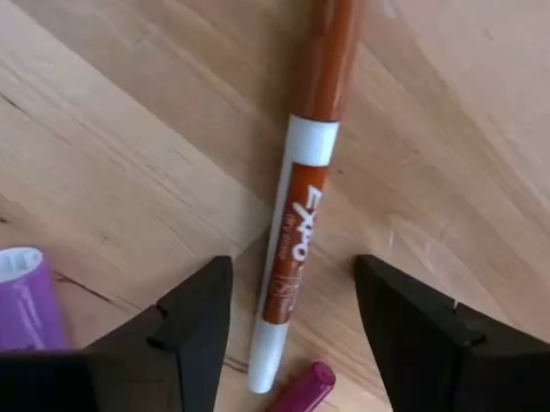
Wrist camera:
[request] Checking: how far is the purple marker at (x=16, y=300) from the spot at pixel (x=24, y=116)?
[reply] approx. 43 mm
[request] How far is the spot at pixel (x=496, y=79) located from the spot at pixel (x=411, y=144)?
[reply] approx. 20 mm
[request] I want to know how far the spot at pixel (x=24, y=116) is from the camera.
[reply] approx. 72 mm
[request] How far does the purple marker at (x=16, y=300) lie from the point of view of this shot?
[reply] approx. 84 mm
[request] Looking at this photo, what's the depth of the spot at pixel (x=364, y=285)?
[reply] approx. 96 mm
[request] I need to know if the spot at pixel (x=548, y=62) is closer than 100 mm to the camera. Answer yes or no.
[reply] yes
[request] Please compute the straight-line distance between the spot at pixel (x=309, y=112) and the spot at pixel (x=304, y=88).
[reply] approx. 5 mm
